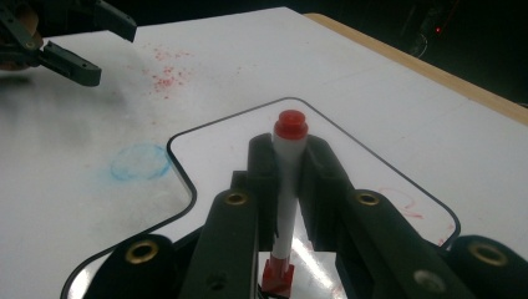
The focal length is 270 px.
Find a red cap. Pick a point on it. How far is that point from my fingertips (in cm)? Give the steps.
Where the fingertips would meet: pixel (285, 165), depth ≈ 11.2 cm
Red cap: pixel (289, 125), depth ≈ 8.8 cm
Forward = object depth - fingertip depth = 8.8 - 11.2 = -2.4 cm
Right of the fingertips ≈ 0.0 cm
Down from the fingertips ≈ -1.4 cm
Total distance = sqrt(forward^2 + right^2 + down^2) = sqrt((-2.4)^2 + 0.0^2 + (-1.4)^2) = 2.8 cm
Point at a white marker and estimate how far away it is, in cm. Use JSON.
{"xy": [287, 187], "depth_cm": 9.5}
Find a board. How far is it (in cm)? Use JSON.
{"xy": [218, 150], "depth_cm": 24.2}
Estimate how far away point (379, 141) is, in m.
0.275
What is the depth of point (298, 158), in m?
0.092
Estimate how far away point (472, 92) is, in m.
0.411
